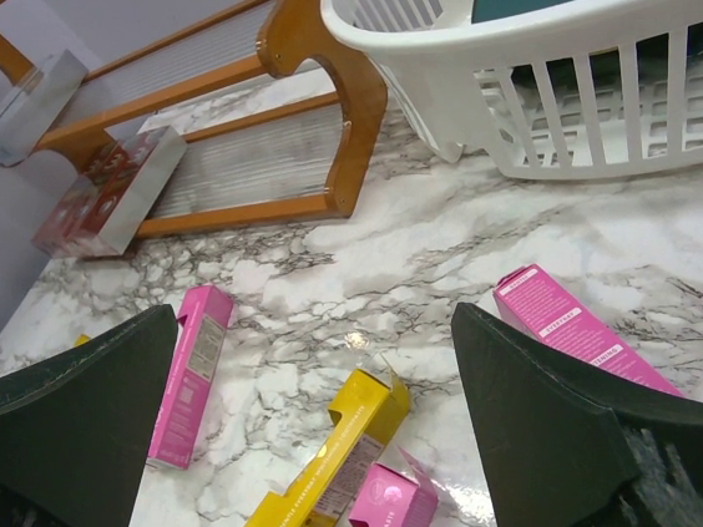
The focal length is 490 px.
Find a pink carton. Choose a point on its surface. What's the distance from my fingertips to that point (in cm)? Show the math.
Where the fingertips would meet: at (311, 316), depth ≈ 14.9 cm
Pink carton: at (205, 312), depth ≈ 44.8 cm
Forward = object depth - fingertip depth = 44.8 - 14.9 = 29.9 cm
Right of the fingertips ≈ -11.0 cm
Down from the fingertips ≈ 3.6 cm
Total distance = √(forward² + right² + down²) = √(29.9² + (-11.0)² + 3.6²) = 32.1 cm
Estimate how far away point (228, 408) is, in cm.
41.3
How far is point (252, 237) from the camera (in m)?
0.536
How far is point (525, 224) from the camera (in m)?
0.372
